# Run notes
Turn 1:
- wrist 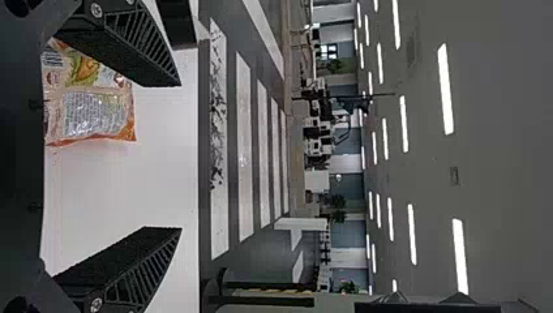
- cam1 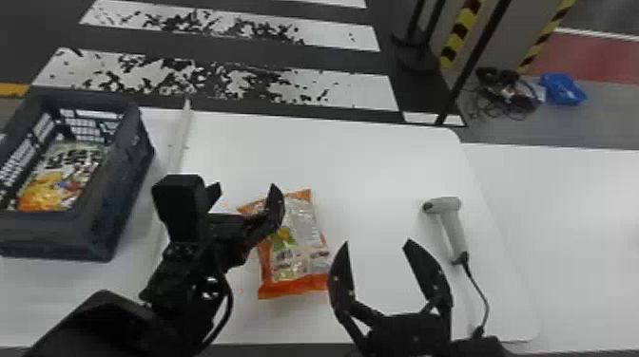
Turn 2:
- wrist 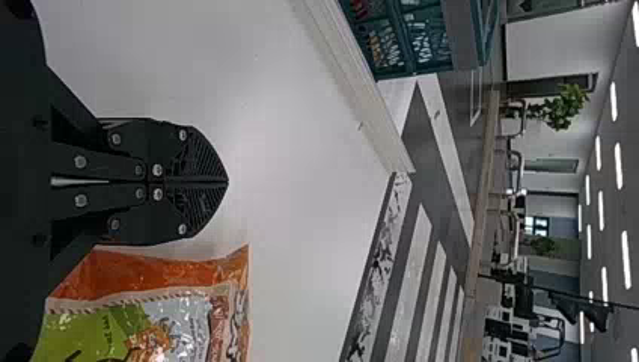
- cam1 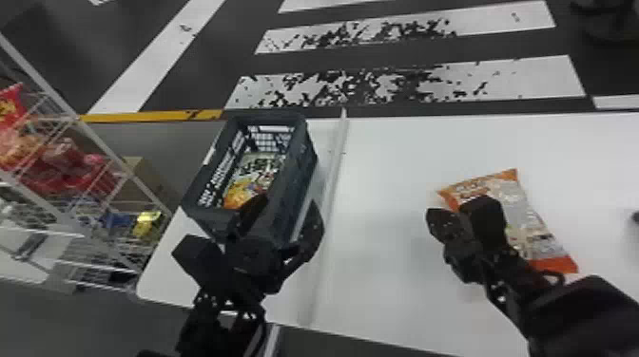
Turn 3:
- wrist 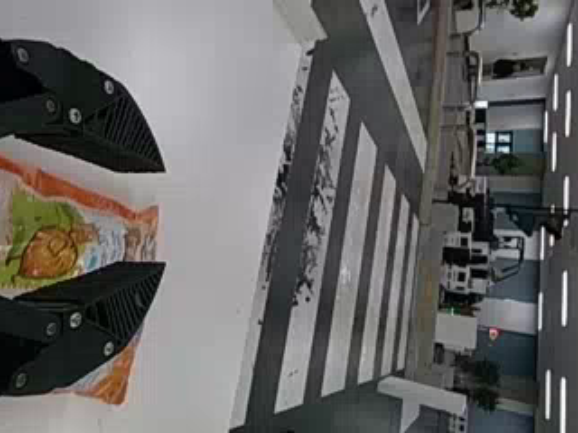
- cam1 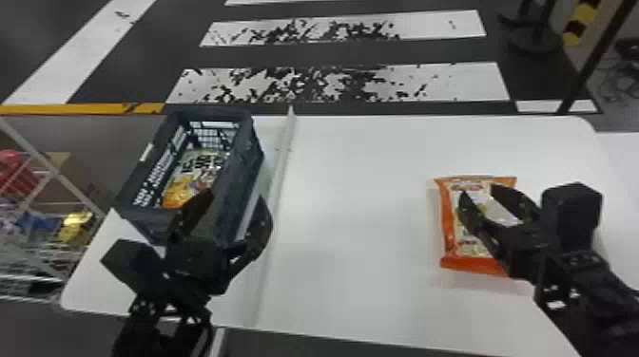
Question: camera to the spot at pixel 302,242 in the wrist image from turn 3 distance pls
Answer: Looks like 8.0 feet.

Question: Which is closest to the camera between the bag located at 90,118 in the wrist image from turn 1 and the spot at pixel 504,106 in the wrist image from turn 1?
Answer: Going with the bag located at 90,118 in the wrist image from turn 1.

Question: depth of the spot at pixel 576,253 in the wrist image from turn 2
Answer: Its depth is about 38.2 feet.

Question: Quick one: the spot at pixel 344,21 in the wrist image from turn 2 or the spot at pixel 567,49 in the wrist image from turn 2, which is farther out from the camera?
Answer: The spot at pixel 567,49 in the wrist image from turn 2 is further away.

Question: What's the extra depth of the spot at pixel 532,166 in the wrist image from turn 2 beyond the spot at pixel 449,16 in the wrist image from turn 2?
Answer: By about 38.6 feet.

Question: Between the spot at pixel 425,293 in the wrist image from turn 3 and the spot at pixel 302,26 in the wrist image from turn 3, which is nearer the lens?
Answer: That would be the spot at pixel 302,26 in the wrist image from turn 3.

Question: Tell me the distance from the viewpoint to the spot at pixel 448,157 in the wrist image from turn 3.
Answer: 26.5 feet or so.

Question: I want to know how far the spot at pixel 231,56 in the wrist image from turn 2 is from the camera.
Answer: It's 0.9 feet away.

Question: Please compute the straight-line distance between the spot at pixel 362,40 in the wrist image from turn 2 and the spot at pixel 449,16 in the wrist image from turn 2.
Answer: approx 0.4 feet

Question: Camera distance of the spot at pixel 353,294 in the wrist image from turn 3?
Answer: The camera is 11.3 feet from the spot at pixel 353,294 in the wrist image from turn 3.

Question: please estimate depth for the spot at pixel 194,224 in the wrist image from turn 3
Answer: Approximately 1.5 feet.

